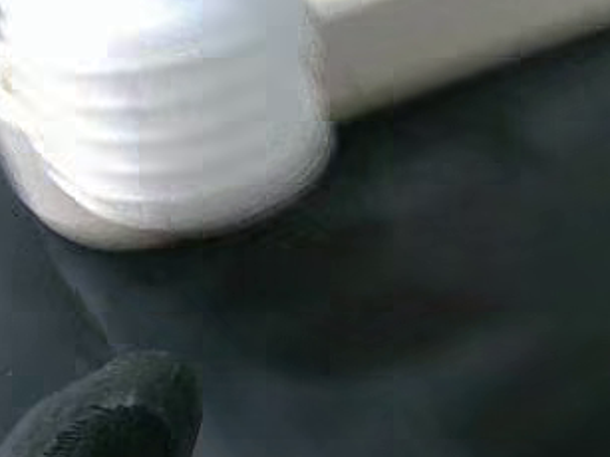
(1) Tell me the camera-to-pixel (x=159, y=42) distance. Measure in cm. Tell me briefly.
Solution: Pixel (x=159, y=42) appears at a camera distance of 14.8 cm.
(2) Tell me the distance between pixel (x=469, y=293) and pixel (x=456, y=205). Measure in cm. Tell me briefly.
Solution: Pixel (x=456, y=205) lies at a distance from pixel (x=469, y=293) of about 3.1 cm.
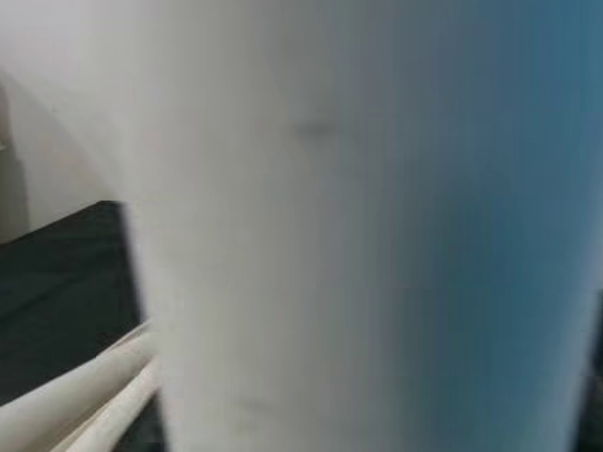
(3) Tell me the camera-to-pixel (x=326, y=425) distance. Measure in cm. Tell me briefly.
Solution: Pixel (x=326, y=425) appears at a camera distance of 6.0 cm.
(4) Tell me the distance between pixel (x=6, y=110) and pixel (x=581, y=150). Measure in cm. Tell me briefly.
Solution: Pixel (x=581, y=150) lies at a distance from pixel (x=6, y=110) of about 102.7 cm.
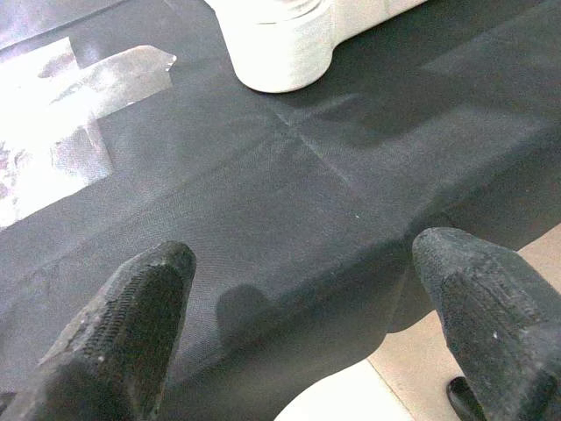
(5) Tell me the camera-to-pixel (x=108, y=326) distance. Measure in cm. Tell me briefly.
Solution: Pixel (x=108, y=326) appears at a camera distance of 6.3 cm.
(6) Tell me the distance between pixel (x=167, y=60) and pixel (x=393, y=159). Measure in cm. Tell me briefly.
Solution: Pixel (x=393, y=159) lies at a distance from pixel (x=167, y=60) of about 17.8 cm.
